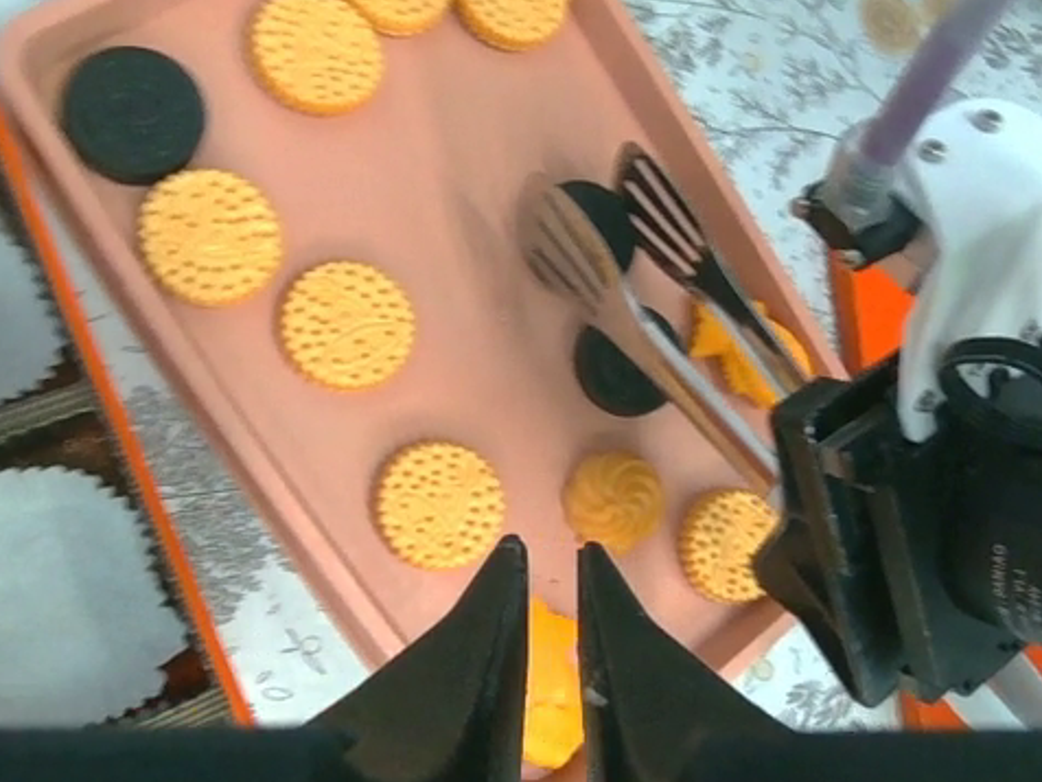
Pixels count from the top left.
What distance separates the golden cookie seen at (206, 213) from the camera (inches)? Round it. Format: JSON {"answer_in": 13}
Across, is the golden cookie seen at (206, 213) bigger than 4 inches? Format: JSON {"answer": false}
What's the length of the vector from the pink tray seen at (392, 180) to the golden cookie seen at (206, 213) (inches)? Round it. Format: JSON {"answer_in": 3}
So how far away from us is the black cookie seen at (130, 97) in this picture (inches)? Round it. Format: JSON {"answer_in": 12}
